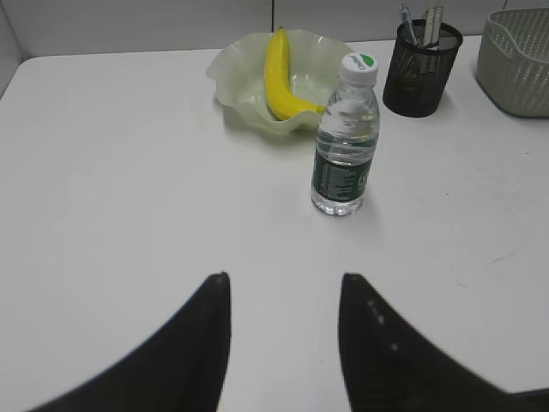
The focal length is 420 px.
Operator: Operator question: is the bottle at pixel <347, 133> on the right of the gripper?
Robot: Yep
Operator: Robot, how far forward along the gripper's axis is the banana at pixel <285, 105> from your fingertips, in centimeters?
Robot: 44.2 cm
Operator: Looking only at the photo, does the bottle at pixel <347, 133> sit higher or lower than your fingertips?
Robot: Higher
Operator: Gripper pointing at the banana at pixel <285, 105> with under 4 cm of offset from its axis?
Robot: Yep
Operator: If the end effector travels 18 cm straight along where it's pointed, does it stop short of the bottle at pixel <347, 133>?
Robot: Yep
